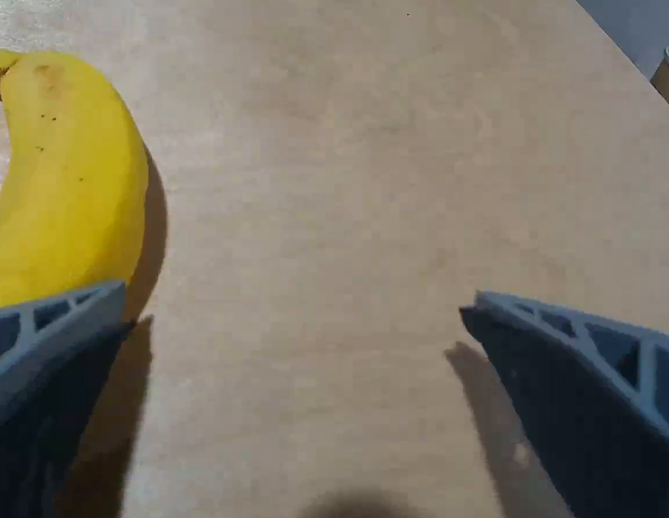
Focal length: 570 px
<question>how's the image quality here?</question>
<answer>it's a bit soft and grainy, but the main things are still easy to make out.</answer>
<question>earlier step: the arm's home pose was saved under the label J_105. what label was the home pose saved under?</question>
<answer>the home pose was saved under J_105.</answer>
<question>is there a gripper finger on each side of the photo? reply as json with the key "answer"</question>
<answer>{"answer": "yes"}</answer>
<question>Please report the distance between the lens and the surface at (543,208).</question>
<answer>19.6 cm</answer>
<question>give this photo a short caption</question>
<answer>gripper over a table with fruit</answer>
